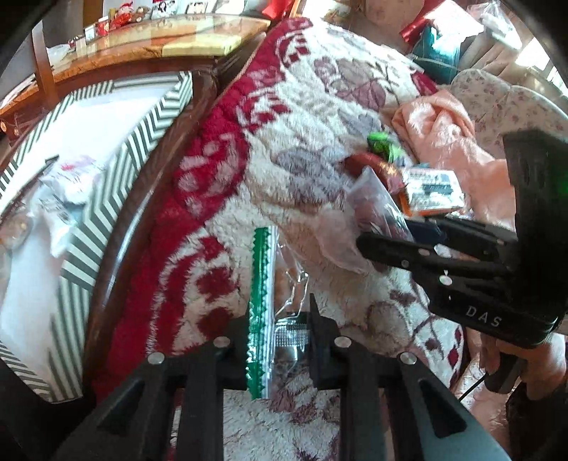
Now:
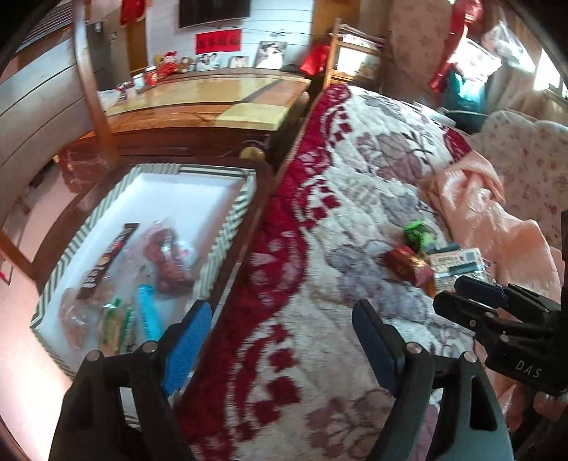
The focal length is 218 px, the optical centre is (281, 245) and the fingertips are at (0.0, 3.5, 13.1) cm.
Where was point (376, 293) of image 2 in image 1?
[337, 197]
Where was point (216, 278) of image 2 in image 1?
[132, 183]
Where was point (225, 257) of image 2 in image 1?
[147, 159]
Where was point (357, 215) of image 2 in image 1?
[311, 122]
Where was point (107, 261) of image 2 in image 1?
[20, 194]
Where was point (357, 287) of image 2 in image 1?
[313, 189]
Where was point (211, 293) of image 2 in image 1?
[124, 201]
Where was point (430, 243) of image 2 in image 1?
[398, 158]
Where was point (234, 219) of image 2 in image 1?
[161, 117]
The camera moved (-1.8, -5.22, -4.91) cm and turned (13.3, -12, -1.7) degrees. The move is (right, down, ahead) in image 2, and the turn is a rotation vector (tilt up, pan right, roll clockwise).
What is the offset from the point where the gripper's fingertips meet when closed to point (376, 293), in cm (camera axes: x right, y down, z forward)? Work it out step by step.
Match in image 1: (337, 197)
Lens distortion: too large to triangulate
Depth ≈ 22.5 cm
Right of the camera ≈ 10.7 cm
Down from the camera ≈ 5.4 cm
From the fingertips = (right, down, depth) − fingertips = (10.7, 5.4, 22.5) − (0.0, 3.5, 13.1) = (10.7, 1.9, 9.4) cm
If I closed now, would that point be between the fingertips? no
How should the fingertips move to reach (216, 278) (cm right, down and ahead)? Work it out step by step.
Match in image 1: (132, 183)
Lens distortion: too large to triangulate
Depth ≈ 22.1 cm
Right of the camera ≈ -6.8 cm
Down from the camera ≈ 3.5 cm
From the fingertips = (right, down, depth) − fingertips = (-6.8, 3.5, 22.1) − (0.0, 3.5, 13.1) = (-6.8, 0.0, 9.0) cm
If I closed now, would that point be between the fingertips? no
